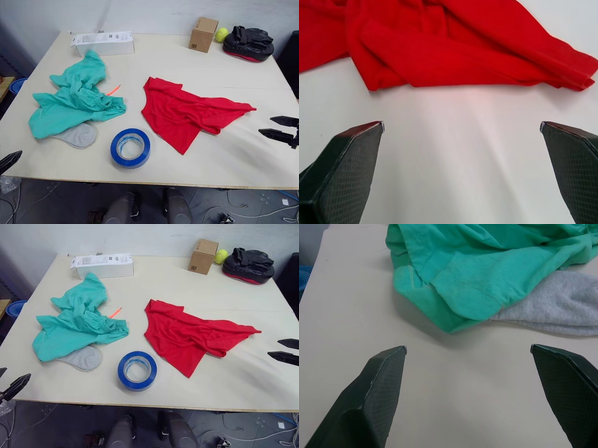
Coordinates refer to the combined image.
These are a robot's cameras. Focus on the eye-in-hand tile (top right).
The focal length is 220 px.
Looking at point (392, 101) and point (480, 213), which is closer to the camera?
point (480, 213)

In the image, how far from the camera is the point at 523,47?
0.649 feet

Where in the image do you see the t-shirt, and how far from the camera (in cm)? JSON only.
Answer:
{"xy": [439, 33], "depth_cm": 22.9}

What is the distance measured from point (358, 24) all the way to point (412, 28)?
55 millimetres

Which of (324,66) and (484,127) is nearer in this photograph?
(484,127)

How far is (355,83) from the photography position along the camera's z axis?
21.9cm

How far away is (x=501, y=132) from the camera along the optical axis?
17.9cm

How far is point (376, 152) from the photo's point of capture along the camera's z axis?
0.314 ft

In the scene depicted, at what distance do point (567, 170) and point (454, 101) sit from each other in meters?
0.125

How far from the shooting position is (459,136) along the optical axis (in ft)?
0.598

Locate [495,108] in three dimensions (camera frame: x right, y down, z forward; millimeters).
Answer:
(40, -3, 189)

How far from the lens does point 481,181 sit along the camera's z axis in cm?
16.5

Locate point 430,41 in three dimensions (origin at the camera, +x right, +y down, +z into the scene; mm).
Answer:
(-18, -70, 220)

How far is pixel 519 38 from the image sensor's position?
0.680 feet

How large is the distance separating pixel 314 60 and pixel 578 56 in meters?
0.264

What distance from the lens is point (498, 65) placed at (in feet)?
0.659

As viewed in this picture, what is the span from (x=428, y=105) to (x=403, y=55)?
2.27 inches
